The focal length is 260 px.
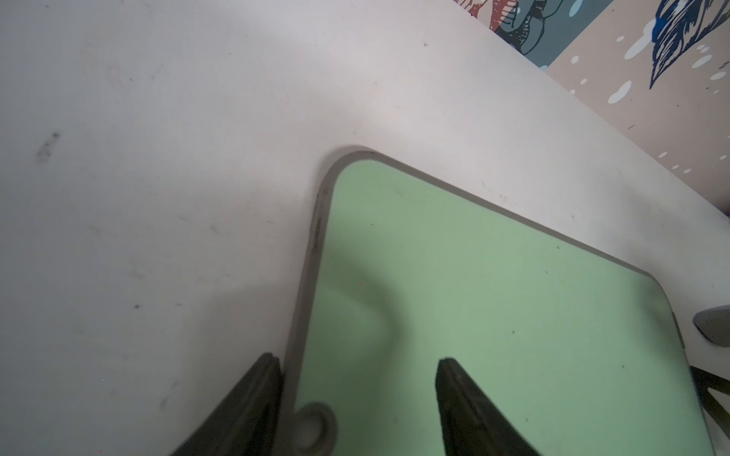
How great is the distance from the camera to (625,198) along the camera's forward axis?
9.61 inches

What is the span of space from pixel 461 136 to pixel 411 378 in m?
0.137

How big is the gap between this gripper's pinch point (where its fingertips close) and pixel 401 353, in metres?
0.016

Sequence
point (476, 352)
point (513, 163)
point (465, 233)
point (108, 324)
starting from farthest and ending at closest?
1. point (513, 163)
2. point (465, 233)
3. point (476, 352)
4. point (108, 324)

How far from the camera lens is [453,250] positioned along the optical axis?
130 mm

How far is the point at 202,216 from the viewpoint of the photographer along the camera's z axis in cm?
9.2

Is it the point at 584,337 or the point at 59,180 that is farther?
the point at 584,337

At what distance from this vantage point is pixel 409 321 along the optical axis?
105mm

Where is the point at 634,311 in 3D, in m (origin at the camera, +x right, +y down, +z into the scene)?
(0.199, 0.060, 0.186)

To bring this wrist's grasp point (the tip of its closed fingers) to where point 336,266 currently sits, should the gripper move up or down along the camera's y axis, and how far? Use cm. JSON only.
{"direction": "up", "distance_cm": 3.5}

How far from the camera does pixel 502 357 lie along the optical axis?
0.401 feet

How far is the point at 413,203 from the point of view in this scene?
127 mm

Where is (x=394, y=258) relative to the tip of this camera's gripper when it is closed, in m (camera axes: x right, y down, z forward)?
(0.014, -0.036, 0.017)

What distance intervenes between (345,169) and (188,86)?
0.070 meters

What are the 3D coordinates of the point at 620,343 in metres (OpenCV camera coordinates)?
(0.170, 0.074, 0.168)

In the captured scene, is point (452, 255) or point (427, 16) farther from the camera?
point (427, 16)

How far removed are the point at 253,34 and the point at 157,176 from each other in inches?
3.10

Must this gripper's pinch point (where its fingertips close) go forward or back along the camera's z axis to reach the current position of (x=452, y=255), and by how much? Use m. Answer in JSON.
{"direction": "forward", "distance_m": 0.033}

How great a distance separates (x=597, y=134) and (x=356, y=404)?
0.339 metres

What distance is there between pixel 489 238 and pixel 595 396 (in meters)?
0.103

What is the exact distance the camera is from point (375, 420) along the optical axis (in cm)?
8.9

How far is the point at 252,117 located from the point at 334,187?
4.5cm

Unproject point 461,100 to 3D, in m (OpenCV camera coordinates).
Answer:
(0.070, -0.082, 0.180)

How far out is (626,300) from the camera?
0.185 metres

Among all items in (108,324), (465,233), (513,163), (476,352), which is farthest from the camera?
(513,163)

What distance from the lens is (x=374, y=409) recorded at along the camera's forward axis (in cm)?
9.0

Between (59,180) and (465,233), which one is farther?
(465,233)
